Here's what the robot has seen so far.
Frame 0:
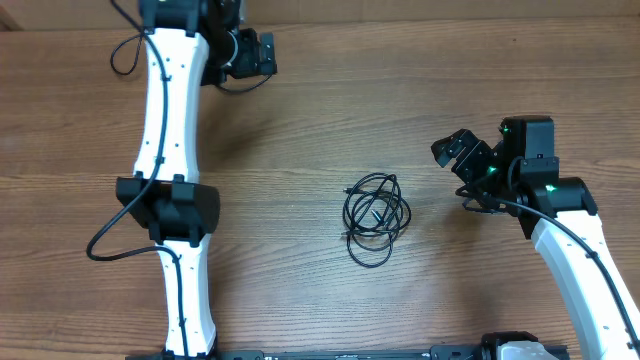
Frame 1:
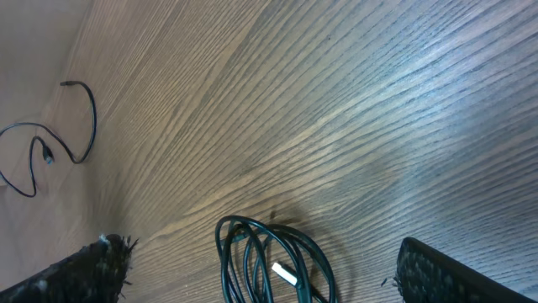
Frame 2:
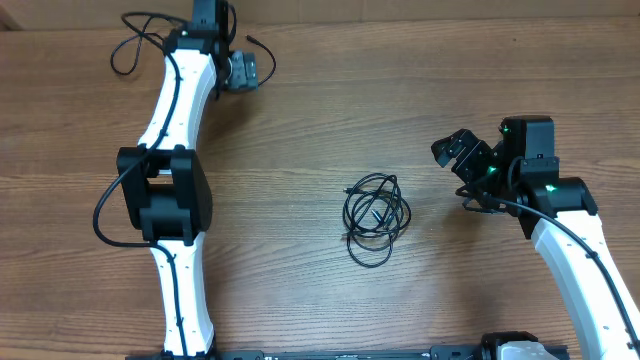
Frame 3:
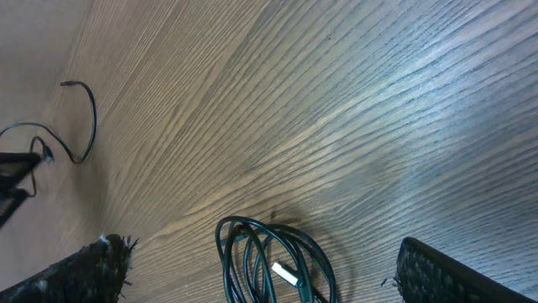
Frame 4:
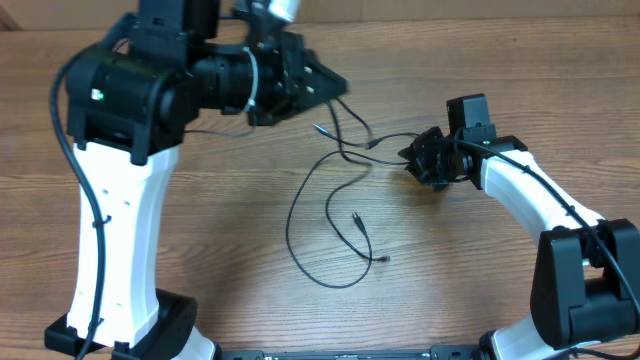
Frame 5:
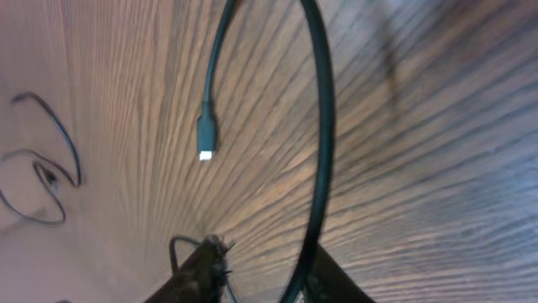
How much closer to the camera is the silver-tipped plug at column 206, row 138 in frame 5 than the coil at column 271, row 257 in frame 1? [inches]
4.3 inches.
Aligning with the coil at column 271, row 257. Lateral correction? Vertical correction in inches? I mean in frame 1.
0.2 inches right; 5.9 inches down.
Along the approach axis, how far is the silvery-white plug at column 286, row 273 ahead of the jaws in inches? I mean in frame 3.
4.8 inches.
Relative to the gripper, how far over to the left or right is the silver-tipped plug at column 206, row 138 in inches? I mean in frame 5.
1.5 inches left.
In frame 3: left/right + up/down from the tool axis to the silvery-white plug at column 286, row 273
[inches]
0.7 inches right; 5.9 inches down.
